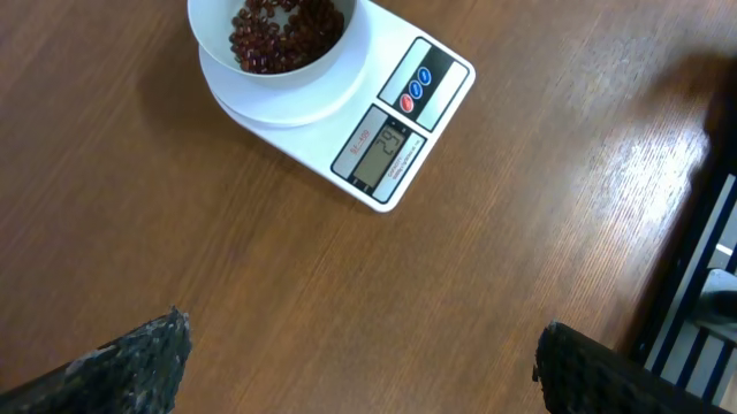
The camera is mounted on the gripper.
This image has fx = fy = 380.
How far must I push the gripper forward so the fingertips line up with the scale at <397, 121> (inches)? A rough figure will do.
10 inches

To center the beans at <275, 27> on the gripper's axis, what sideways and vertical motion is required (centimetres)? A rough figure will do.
Left: 8 centimetres; up: 7 centimetres

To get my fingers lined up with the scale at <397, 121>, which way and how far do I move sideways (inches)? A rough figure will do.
Right: 1 inch

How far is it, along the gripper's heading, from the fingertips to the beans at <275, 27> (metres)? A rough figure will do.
0.26 metres

